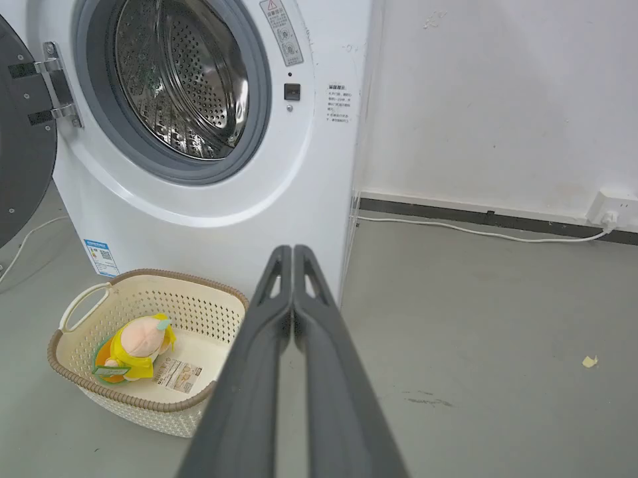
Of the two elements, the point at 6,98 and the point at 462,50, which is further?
the point at 462,50

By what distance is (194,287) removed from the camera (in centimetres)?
61.0

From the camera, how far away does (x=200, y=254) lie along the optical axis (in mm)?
644

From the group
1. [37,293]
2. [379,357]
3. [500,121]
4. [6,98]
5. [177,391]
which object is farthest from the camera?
[500,121]

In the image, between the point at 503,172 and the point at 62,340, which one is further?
the point at 503,172

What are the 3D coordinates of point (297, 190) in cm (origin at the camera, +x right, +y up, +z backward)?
(-3.5, 7.7, -51.4)

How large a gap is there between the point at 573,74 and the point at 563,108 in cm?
8.2

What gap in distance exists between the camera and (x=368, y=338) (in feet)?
2.35

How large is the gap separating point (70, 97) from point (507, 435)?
0.95 meters

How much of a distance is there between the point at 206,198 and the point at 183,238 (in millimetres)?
108

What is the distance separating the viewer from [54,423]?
51.1 cm

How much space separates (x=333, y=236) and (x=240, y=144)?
0.21 meters

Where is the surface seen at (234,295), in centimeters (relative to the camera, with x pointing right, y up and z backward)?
(-15.4, -10.2, -58.5)

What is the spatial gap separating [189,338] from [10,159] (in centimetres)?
45.2

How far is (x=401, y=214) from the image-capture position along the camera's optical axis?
1.11 meters

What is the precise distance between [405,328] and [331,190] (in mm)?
398

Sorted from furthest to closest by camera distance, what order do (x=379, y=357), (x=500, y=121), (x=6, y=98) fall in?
(x=500, y=121) > (x=379, y=357) > (x=6, y=98)

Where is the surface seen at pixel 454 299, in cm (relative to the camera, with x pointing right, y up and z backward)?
(32.2, -14.5, -81.9)

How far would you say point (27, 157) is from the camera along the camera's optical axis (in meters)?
0.49

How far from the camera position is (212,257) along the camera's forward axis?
0.64 metres

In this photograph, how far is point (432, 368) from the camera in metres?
0.66

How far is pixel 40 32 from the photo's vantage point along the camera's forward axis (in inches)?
18.33

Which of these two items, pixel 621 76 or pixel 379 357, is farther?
pixel 621 76
